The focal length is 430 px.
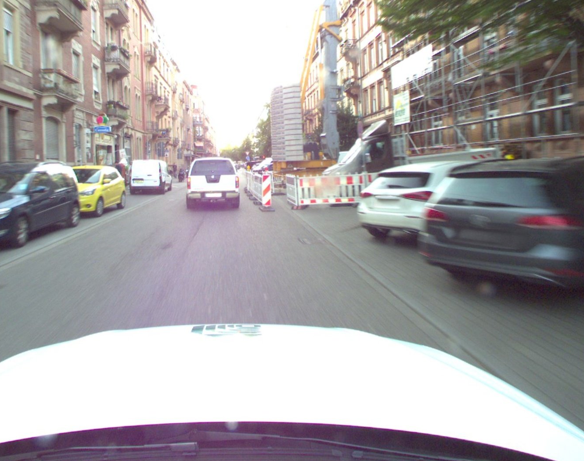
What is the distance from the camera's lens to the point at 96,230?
957 cm

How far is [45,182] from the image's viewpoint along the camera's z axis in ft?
28.2

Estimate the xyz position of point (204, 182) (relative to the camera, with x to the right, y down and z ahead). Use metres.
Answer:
(-2.93, -1.55, 13.57)

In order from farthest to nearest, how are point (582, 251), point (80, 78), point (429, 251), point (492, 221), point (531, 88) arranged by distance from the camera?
point (80, 78)
point (531, 88)
point (429, 251)
point (492, 221)
point (582, 251)

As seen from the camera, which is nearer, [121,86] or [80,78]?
[80,78]

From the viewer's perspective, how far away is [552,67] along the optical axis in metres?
15.7

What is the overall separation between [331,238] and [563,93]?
43.7 ft

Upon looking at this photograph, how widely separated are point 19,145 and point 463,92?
2053 cm

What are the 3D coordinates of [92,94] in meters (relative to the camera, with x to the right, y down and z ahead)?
(-11.28, -7.53, 21.76)

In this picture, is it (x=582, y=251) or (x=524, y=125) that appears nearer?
(x=582, y=251)

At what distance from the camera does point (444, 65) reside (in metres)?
22.3

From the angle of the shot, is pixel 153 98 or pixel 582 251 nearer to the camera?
pixel 582 251

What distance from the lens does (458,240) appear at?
519cm

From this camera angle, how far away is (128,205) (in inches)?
606

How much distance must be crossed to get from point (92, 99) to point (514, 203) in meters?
22.7

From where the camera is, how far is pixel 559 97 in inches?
677

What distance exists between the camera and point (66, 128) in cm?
1804

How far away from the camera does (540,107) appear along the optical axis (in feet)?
60.2

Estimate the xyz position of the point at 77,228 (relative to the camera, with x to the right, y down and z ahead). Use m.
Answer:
(-5.21, -0.01, 9.68)

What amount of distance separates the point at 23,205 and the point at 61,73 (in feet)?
36.4

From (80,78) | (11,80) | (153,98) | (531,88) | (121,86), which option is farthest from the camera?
(153,98)

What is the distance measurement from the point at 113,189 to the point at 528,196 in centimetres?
1173

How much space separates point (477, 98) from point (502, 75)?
17.9ft
